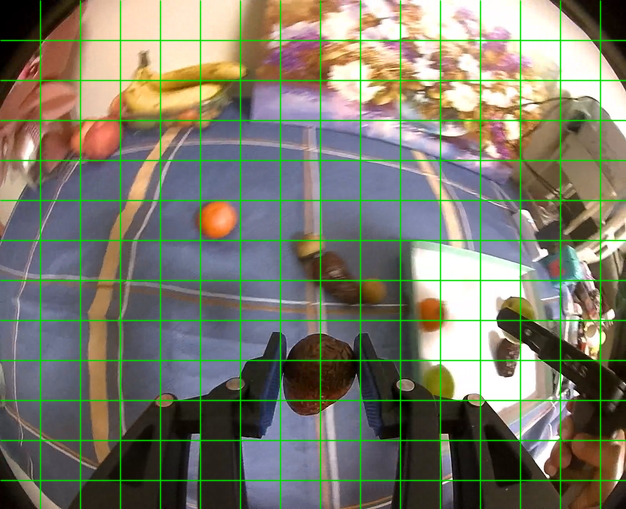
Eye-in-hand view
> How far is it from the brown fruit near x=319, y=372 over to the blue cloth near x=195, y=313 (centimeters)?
~14.9 centimeters.
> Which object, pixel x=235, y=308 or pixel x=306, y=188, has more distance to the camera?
Pixel x=306, y=188.
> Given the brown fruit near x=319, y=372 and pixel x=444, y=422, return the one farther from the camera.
The brown fruit near x=319, y=372.
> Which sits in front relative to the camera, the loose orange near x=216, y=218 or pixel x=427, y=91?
The loose orange near x=216, y=218.
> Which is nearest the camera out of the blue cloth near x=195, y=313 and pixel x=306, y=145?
The blue cloth near x=195, y=313.
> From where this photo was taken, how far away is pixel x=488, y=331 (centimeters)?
~25.8 centimeters.
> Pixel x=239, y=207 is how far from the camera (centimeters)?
~25.0 centimeters.
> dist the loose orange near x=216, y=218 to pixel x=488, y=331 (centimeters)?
~35.6 centimeters.
